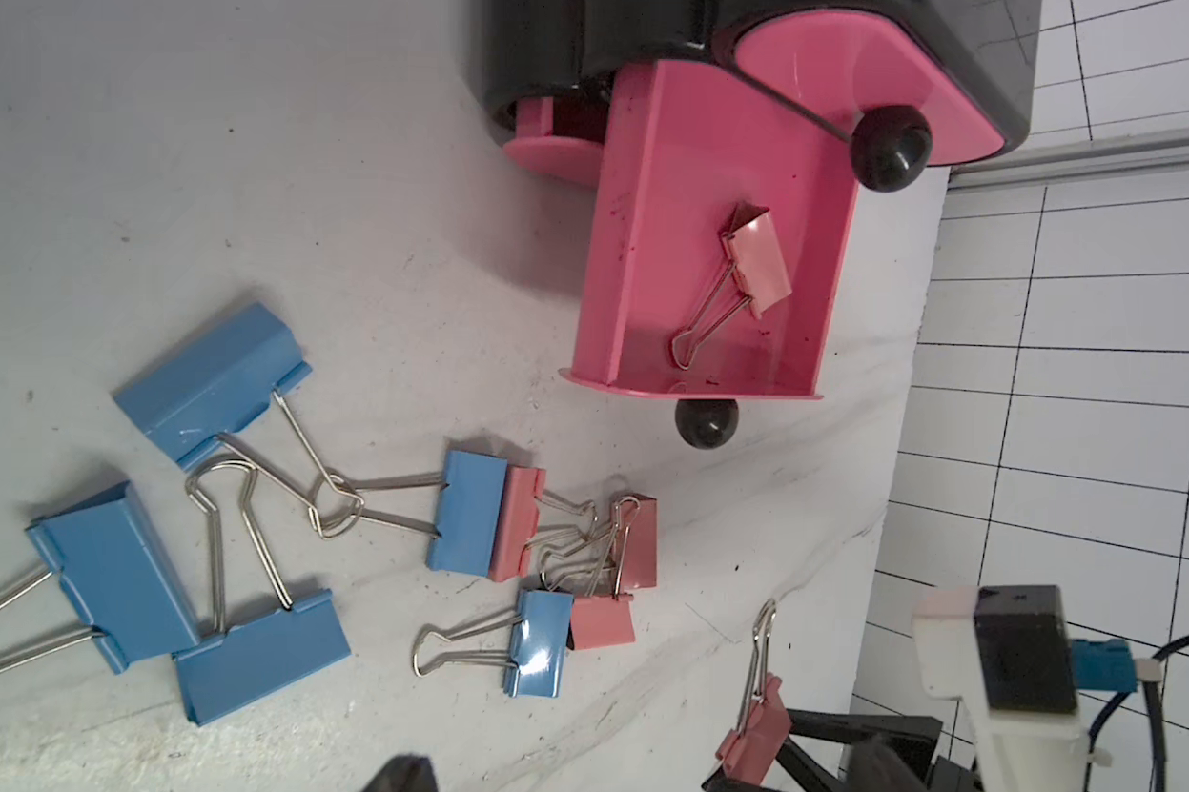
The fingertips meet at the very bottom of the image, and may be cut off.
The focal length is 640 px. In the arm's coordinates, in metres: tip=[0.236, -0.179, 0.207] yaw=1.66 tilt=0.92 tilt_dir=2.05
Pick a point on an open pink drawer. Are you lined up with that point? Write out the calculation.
Open pink drawer: at (616, 236)
Where the gripper would land if lowered straight down: (178, 514)
Offset right in the picture ≈ 0.120 m
Offset up in the picture ≈ 0.087 m
Picture right, in the arm's axes = (cos(yaw), sin(yaw)) = (cos(1.66), sin(1.66)) = (-0.089, 0.996)
Picture up, in the arm's axes = (-sin(yaw), cos(yaw)) = (-0.996, -0.089)
Move = offset right × picture right + offset up × picture up = 0.120 × (-0.089, 0.996) + 0.087 × (-0.996, -0.089) = (-0.097, 0.112) m
Goal = tip + move = (0.236, -0.179) + (-0.097, 0.112) = (0.139, -0.067) m
Length of the move = √((-0.097)² + 0.112²) = 0.148 m
Lined up (within 0.02 m)? 0.148 ≥ 0.02, so no
